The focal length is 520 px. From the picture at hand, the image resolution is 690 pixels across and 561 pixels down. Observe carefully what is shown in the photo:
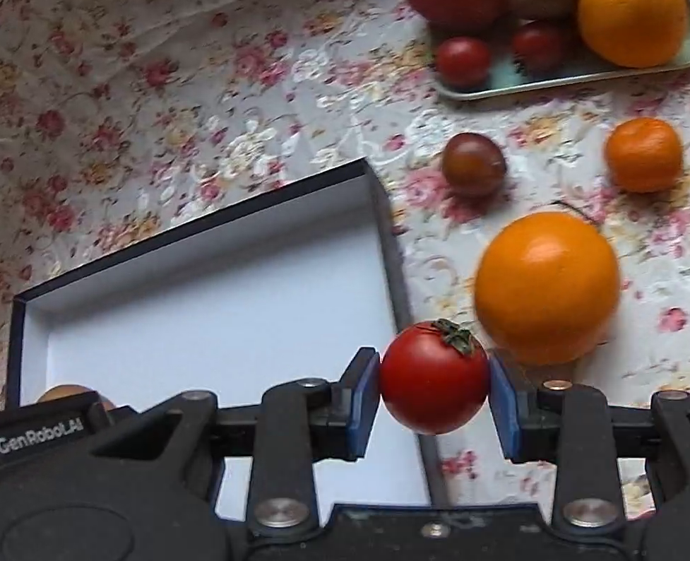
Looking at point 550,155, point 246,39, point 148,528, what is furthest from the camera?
point 246,39

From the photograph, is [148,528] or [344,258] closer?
[148,528]

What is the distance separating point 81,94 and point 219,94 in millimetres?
125

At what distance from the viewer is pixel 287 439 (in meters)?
0.079

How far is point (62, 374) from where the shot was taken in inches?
14.72

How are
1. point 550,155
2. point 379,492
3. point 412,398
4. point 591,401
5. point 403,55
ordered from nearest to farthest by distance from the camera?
point 591,401 < point 412,398 < point 379,492 < point 550,155 < point 403,55

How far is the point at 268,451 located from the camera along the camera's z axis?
0.246 feet

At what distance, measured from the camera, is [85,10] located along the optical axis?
0.353 metres

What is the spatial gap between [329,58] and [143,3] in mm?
167

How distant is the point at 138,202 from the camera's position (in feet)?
1.346

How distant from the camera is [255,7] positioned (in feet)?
1.246

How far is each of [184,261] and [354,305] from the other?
0.128 metres

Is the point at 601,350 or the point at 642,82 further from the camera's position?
the point at 642,82

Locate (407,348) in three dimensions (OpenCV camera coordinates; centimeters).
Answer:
(1.5, 1.7, 12.9)

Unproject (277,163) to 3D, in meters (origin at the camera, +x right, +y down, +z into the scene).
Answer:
(-0.047, -0.079, 0.353)

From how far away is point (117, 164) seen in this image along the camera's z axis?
42.0cm

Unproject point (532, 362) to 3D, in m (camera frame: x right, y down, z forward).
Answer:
(0.079, 0.036, 0.212)

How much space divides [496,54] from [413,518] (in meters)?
0.314

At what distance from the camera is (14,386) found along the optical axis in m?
0.350

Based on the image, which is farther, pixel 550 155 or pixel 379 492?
pixel 550 155

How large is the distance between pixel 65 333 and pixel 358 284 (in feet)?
0.854

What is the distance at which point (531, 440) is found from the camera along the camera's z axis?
90 mm

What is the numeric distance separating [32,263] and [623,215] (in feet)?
1.586
